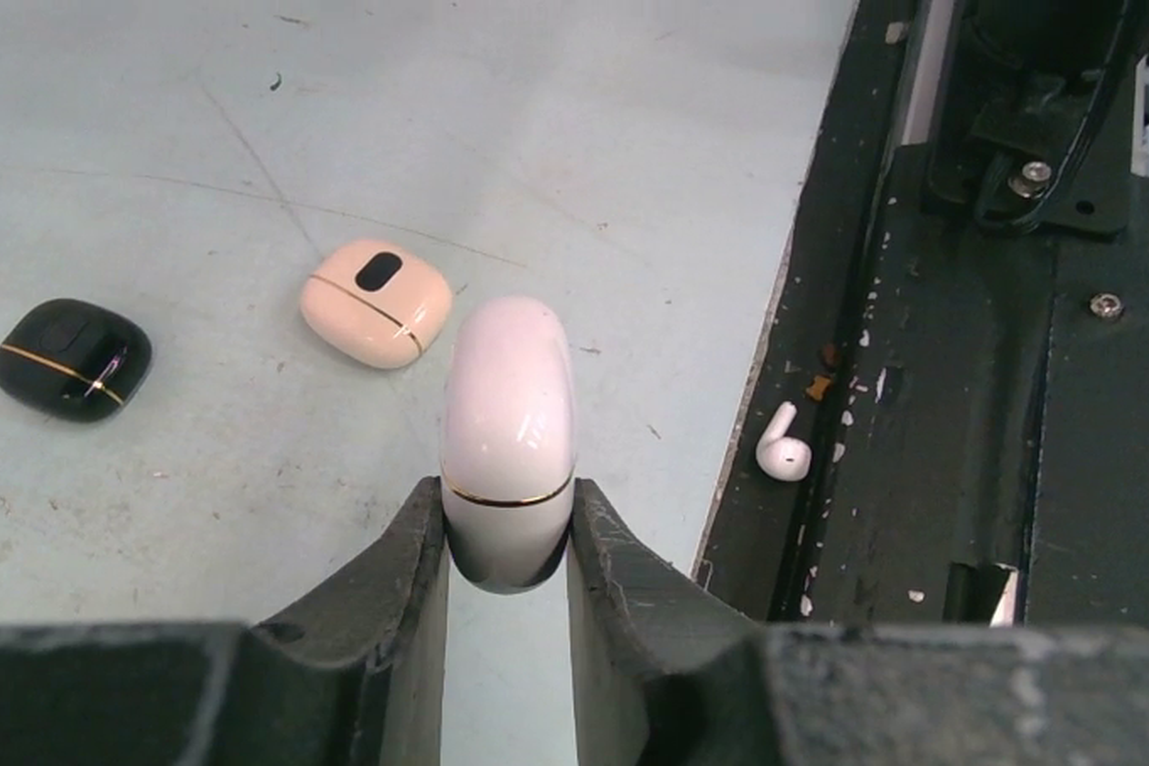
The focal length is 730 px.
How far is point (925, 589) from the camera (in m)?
0.219
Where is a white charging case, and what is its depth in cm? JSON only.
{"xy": [510, 456], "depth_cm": 11.2}
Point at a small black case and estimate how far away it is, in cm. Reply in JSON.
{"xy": [73, 355], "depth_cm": 26.0}
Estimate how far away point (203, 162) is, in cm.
33.1
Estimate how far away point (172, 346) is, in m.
0.286
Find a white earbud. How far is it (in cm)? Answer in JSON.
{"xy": [783, 454], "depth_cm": 25.1}
